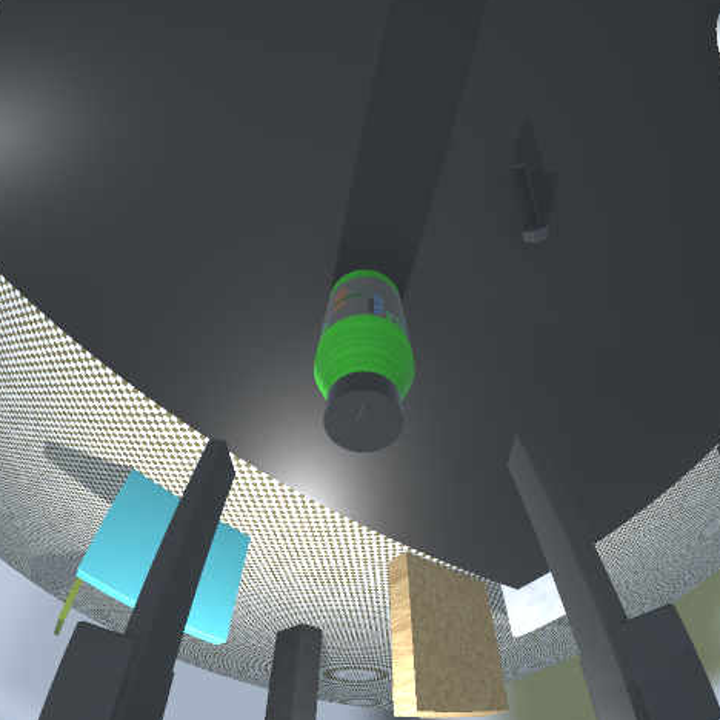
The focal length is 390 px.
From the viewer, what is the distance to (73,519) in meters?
1.64

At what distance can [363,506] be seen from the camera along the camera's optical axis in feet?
1.14

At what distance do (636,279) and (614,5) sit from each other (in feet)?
0.66

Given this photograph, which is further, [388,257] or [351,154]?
[388,257]

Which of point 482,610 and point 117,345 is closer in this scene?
point 117,345

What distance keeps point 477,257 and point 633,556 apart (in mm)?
2555

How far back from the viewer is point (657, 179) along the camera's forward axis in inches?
7.62

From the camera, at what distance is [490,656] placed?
133.5 centimetres

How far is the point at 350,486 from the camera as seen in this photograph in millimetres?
334

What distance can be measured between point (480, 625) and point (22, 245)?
2.02 meters

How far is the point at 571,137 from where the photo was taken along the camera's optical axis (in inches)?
7.39

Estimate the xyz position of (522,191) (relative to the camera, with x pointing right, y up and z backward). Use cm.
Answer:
(9.6, 9.9, -19.9)

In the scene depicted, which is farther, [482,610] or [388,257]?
[482,610]

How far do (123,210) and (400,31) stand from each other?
20.8 cm

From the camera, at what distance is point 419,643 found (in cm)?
119.1

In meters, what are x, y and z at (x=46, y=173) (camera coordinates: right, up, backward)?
(-0.232, 0.135, -0.196)

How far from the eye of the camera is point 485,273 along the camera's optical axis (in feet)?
0.77
